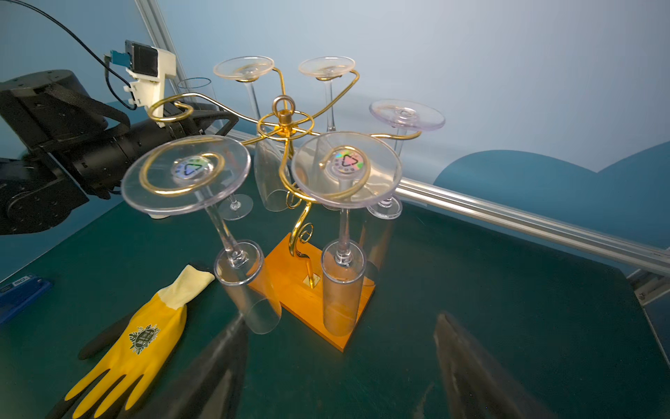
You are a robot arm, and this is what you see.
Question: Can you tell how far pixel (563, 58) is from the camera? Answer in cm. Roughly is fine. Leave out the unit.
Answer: 34

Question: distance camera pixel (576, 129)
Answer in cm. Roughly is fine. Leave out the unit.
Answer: 38

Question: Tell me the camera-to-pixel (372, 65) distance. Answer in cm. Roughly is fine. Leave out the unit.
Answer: 47

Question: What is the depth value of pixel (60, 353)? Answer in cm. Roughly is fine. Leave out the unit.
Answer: 38

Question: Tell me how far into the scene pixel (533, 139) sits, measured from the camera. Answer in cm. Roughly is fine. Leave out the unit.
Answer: 41

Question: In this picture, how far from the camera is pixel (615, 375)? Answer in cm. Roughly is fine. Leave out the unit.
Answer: 35

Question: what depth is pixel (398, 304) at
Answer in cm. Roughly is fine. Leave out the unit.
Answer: 43

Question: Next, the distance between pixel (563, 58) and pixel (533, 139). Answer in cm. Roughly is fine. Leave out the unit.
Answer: 12

